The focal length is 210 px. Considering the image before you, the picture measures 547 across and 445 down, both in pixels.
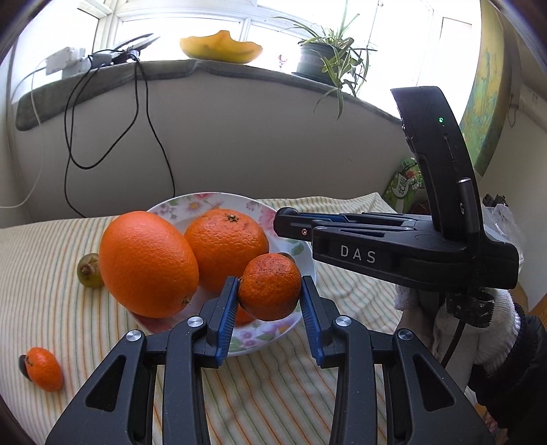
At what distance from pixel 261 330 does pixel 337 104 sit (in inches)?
19.67

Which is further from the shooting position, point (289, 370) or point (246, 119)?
point (246, 119)

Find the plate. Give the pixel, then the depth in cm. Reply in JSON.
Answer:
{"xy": [205, 202], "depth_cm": 22.8}

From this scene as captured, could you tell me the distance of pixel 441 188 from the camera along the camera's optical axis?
72 millimetres

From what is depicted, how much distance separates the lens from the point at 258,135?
418 mm

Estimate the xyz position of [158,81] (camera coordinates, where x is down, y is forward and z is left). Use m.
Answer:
(-0.255, 0.263, 0.194)

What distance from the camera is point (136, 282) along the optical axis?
9.4 cm

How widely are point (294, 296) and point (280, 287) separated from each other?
0.034ft

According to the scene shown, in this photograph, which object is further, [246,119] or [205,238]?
[246,119]

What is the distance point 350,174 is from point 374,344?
618 mm

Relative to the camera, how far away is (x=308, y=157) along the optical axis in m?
0.506

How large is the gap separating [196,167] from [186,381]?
42.8cm

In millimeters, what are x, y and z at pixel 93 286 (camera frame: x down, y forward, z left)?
(52, 134, 158)

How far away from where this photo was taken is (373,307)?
196 millimetres

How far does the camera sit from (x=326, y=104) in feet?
1.376

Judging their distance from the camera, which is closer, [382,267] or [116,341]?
[382,267]

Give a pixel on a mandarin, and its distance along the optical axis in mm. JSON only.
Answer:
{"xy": [269, 287], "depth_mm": 100}

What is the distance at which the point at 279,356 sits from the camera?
0.475 ft

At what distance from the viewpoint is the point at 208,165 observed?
1.387 ft
